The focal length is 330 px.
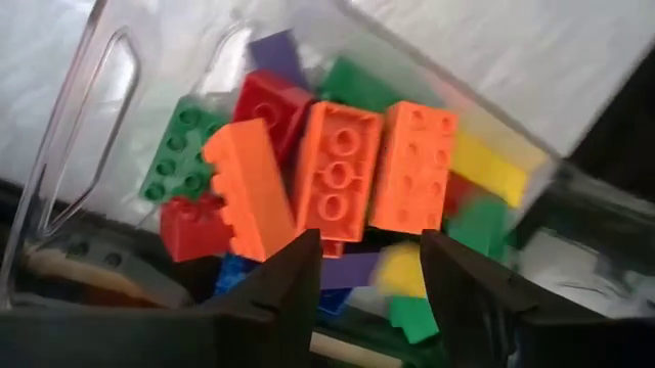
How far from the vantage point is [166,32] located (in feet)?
0.591

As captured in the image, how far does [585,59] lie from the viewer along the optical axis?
22.7 centimetres

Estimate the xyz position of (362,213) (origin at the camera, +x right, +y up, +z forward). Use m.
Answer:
(0.017, -0.013, 0.170)

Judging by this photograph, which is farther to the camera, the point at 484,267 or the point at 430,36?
the point at 430,36

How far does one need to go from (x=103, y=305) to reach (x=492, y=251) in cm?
24.9

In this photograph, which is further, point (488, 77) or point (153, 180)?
point (488, 77)

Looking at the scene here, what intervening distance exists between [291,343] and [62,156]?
0.199 m

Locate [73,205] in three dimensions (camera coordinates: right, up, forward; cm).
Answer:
(-15.8, -1.2, 20.1)

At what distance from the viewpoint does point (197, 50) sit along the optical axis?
0.610 feet

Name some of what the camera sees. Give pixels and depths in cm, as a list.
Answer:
- blurred yellow block (402,268): 19.3 cm

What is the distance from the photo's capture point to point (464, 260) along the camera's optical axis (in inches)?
3.12

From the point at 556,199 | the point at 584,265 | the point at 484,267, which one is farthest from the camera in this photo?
the point at 584,265

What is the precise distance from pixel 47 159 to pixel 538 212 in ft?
1.130

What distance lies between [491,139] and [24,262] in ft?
1.029

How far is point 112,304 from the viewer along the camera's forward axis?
0.212m

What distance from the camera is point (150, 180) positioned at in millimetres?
184

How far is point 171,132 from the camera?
0.179m

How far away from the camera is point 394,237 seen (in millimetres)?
194
